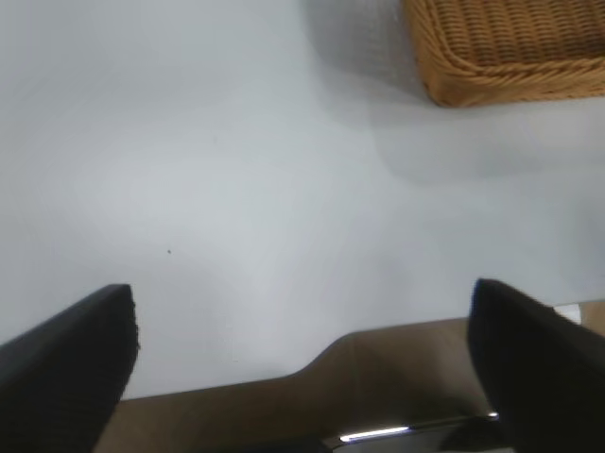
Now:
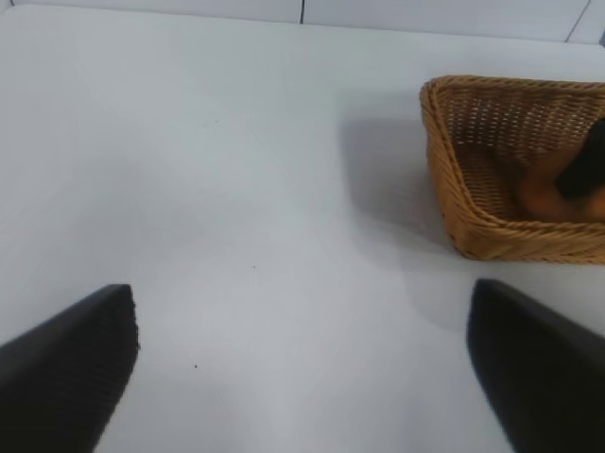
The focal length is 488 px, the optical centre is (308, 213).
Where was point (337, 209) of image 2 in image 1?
[300, 64]
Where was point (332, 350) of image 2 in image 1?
[306, 219]
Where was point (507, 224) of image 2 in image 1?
[485, 70]
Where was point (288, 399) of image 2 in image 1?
[267, 271]
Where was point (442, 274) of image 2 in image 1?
[416, 126]
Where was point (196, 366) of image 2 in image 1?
[169, 252]
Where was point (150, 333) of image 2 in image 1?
[117, 222]
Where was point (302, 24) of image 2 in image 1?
out of view
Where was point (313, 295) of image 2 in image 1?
[282, 165]
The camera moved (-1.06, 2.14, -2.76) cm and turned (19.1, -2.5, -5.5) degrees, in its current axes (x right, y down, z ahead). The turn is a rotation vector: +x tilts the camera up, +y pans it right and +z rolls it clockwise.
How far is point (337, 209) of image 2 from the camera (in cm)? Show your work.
In image 1: (300, 64)
Lens distortion: small
Without the rotation = (300, 64) rotated by (-19.1, 2.5, 5.5) degrees = (327, 232)
Disparity in y = 232 - 209 = 23 px
Pixels from centre = 232 - 213 = 19 px
Depth = (focal length * move down - pixels from centre * move ahead) / disparity = (488 * 2.14 - 19 * (-2.76)) / 23 = (1044.32 - (-52.44)) / 23 = 1096.76 / 23 = 47.7 cm
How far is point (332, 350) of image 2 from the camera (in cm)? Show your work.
In image 1: (306, 219)
Lens distortion: small
Without the rotation = (306, 219) rotated by (-19.1, 2.5, 5.5) degrees = (319, 389)
Disparity in y = 389 - 350 = 39 px
Pixels from centre = 389 - 213 = 176 px
Depth = (focal length * move down - pixels from centre * move ahead) / disparity = (488 * 2.14 - 176 * (-2.76)) / 39 = (1044.32 - (-485.76)) / 39 = 1530.08 / 39 = 39.2 cm
